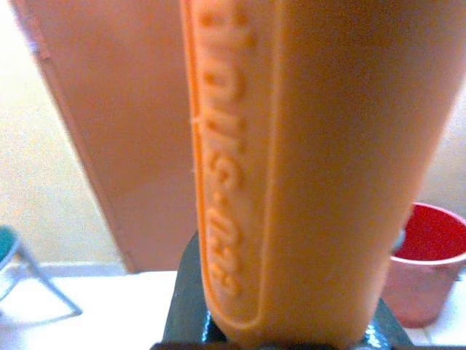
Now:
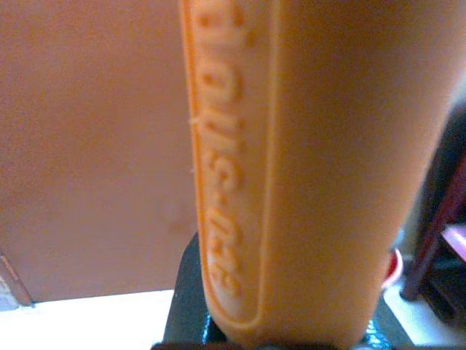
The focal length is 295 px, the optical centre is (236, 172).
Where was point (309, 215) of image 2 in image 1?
moved
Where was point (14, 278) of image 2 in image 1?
[124, 250]
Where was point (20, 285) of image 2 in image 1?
[128, 256]
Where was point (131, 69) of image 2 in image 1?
hidden
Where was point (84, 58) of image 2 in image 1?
hidden
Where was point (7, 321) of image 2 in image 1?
[117, 285]
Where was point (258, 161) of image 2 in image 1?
moved
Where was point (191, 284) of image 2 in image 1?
on the gripper
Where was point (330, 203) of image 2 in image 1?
moved
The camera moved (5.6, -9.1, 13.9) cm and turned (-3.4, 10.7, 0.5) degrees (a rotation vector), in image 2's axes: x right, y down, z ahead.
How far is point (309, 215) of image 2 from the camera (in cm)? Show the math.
Same point in image 1: it moved, so can't triangulate
Depth: about 5.3 cm
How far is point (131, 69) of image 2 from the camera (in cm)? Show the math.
Same point in image 1: hidden, so can't triangulate
Depth: about 62.1 cm
